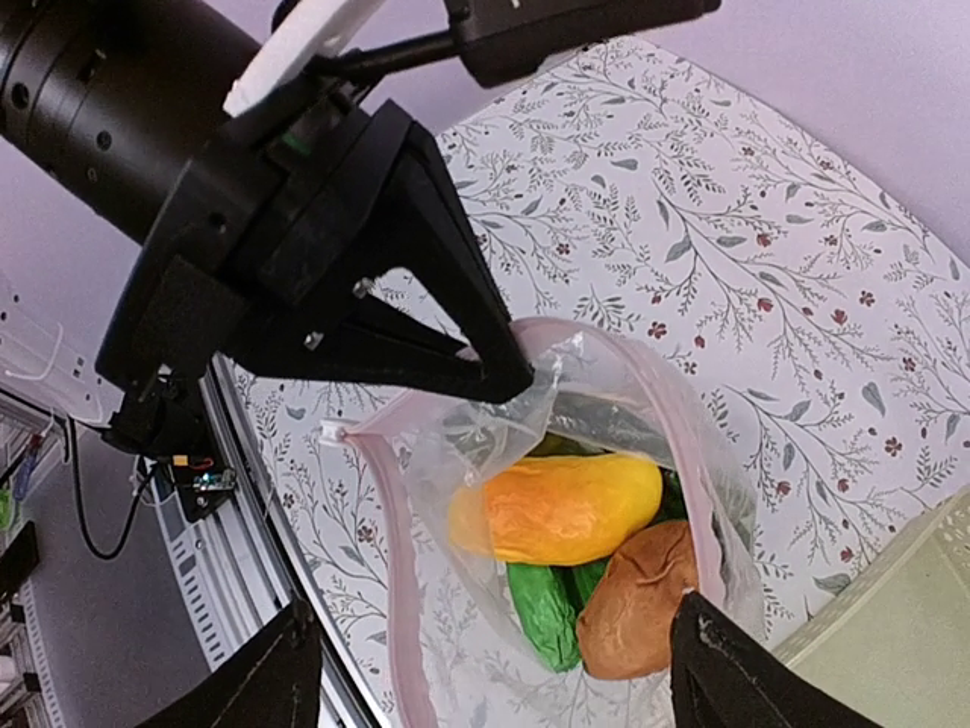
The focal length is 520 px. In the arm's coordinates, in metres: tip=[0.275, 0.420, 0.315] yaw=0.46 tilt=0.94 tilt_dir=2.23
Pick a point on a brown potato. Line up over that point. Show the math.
Brown potato: pixel (625, 622)
Where the gripper would land: (579, 608)
Error right in the image ≈ 0.024 m
Error up in the image ≈ -0.008 m
Image right, in the arm's axes = (cos(yaw), sin(yaw)) = (cos(0.46), sin(0.46)) = (0.896, 0.444)
Image up, in the arm's axes = (-sin(yaw), cos(yaw)) = (-0.444, 0.896)
Move = error right × image right + error up × image up = 0.024 × (0.896, 0.444) + (-0.008) × (-0.444, 0.896) = (0.025, 0.003) m
New position = tip + move = (0.275, 0.420) + (0.025, 0.003) = (0.300, 0.423) m
Length of the move = √(0.025² + 0.003²) = 0.025 m
Lined up before moving (within 0.02 m)? 0.025 ≥ 0.02, so no
